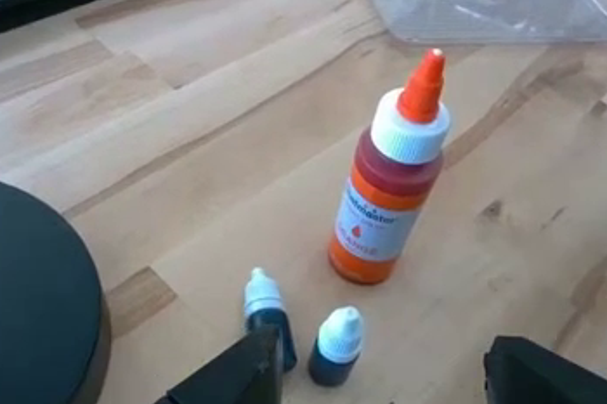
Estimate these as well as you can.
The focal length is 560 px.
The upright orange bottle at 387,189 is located 0.138 m from the end effector's fingertips.
